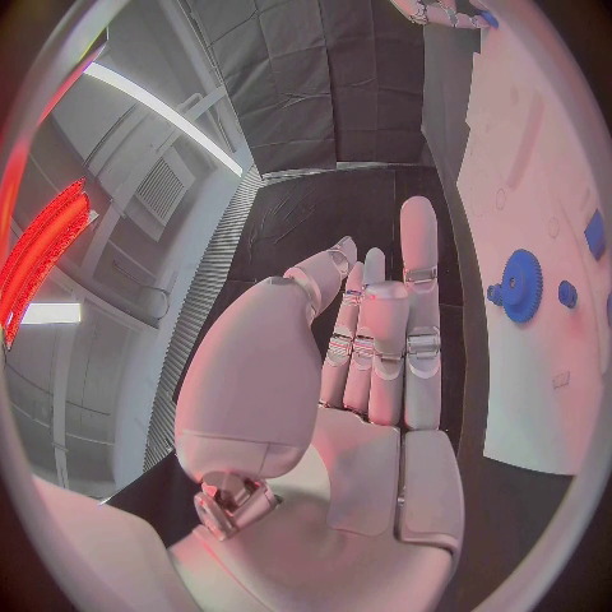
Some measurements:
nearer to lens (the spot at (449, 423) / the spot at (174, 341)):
The spot at (449, 423).
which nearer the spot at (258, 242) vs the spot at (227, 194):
The spot at (258, 242).
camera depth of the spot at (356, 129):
81.7 centimeters.
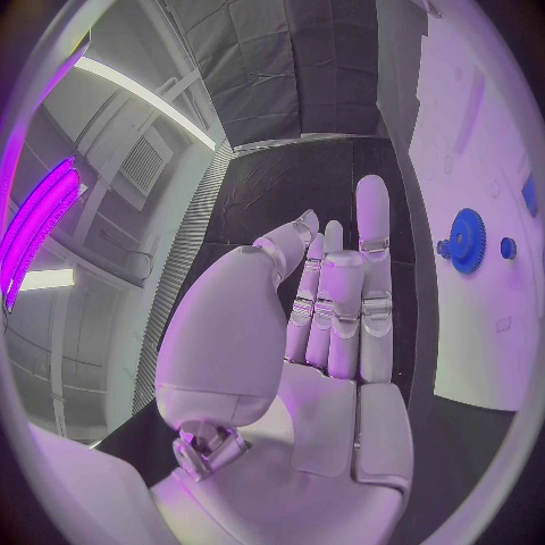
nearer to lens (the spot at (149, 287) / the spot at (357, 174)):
The spot at (357, 174).
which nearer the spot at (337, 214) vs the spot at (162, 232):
The spot at (337, 214).
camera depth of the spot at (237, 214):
102.1 centimeters.
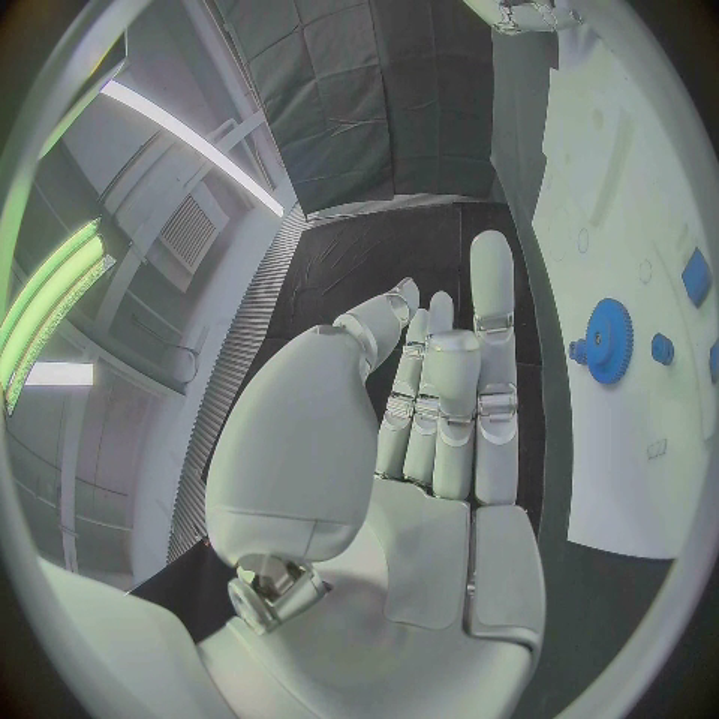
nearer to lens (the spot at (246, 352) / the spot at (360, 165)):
The spot at (360, 165).
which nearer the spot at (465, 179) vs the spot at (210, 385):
The spot at (465, 179).
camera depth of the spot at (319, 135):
80.4 centimeters.
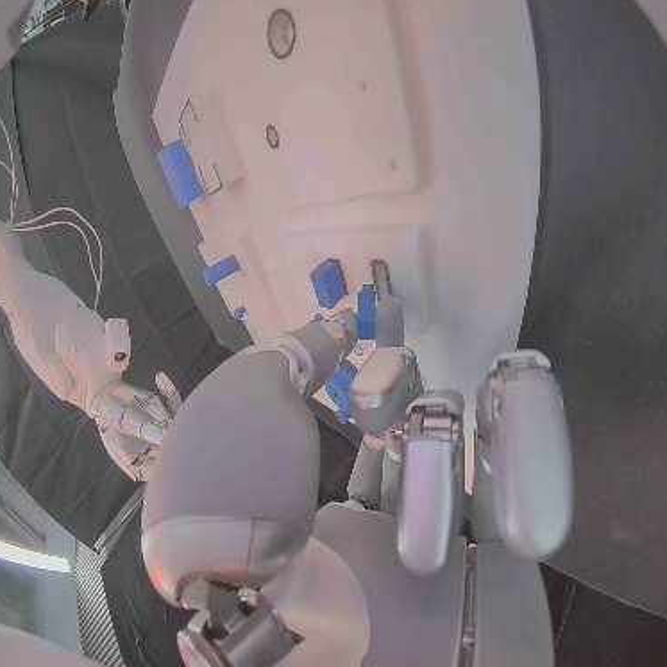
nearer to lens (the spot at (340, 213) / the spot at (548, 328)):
The spot at (548, 328).
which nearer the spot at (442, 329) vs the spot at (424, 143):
The spot at (424, 143).
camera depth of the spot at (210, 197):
25.4 centimeters.
